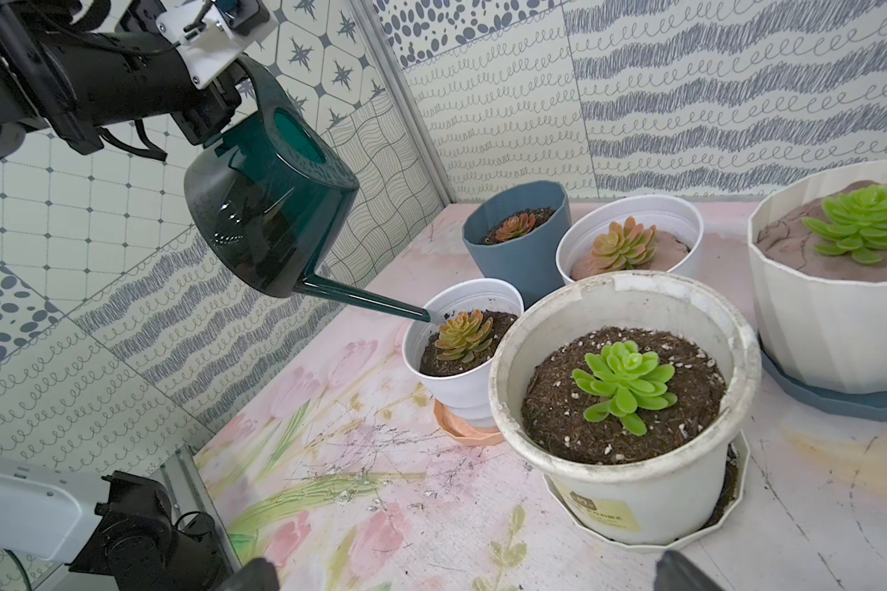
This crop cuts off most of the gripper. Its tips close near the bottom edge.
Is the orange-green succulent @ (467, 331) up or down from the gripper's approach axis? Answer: For pointing at the orange-green succulent @ (467, 331), the required vertical shift in the gripper frame is down.
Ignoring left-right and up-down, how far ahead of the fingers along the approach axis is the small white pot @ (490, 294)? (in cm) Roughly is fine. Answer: I'd say 35 centimetres.
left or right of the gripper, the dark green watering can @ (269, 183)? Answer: Going by the photo, left.
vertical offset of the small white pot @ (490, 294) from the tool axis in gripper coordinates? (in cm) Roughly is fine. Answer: The up/down move of the end effector in its own frame that lines it up with the small white pot @ (490, 294) is 6 centimetres down.
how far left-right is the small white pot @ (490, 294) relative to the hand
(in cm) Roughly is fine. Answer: It's 3 centimetres right.
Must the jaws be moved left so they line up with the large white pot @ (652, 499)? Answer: No.
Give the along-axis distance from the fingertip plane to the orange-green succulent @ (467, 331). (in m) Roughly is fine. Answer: About 0.30 metres along the axis.
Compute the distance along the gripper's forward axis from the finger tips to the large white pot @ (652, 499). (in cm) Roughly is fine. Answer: The large white pot @ (652, 499): 12 centimetres.
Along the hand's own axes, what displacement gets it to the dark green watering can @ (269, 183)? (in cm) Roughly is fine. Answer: Move the gripper 19 centimetres left, 5 centimetres up and 34 centimetres forward.
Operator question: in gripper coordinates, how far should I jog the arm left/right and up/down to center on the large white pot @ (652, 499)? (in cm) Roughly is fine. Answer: In the gripper's own frame, pointing the fingers straight at the large white pot @ (652, 499) calls for a shift of 12 centimetres right and 10 centimetres down.
